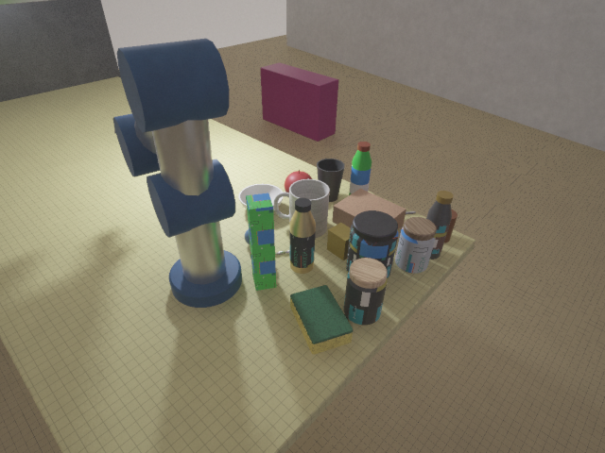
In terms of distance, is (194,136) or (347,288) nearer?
(194,136)

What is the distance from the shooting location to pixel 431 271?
0.799 m

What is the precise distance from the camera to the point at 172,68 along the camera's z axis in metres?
0.469

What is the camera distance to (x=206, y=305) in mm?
706

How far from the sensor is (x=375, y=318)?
679 millimetres

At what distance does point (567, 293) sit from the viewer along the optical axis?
184.5 cm

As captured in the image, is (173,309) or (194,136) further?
(173,309)

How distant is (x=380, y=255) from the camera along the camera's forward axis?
2.332 ft

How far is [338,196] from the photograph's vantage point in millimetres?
1017

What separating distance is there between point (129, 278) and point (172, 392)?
277 millimetres

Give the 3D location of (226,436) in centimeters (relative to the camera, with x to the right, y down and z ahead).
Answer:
(-10.4, 28.7, 53.4)

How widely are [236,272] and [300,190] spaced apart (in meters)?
0.257

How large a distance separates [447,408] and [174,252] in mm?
1133

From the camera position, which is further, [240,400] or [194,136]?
[240,400]

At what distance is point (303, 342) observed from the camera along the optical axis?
2.157 feet

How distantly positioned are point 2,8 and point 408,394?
2.033 meters

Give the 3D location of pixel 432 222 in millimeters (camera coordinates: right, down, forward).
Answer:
(259, -8, 778)
